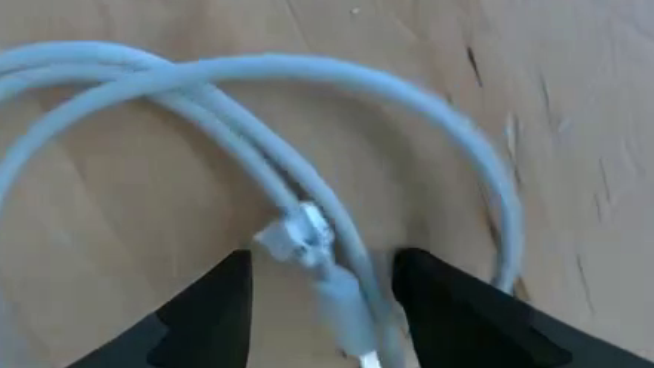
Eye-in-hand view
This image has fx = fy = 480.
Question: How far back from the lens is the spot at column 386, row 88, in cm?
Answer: Approximately 8.8 centimetres.

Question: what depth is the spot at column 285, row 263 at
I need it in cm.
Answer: The spot at column 285, row 263 sits about 10.4 centimetres away.

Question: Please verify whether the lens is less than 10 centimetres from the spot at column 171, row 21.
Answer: yes

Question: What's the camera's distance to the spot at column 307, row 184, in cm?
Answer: 9.6 centimetres from the camera.

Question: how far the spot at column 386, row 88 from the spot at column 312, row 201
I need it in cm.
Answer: My estimate is 2.7 centimetres.

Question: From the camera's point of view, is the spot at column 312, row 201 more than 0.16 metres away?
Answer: no

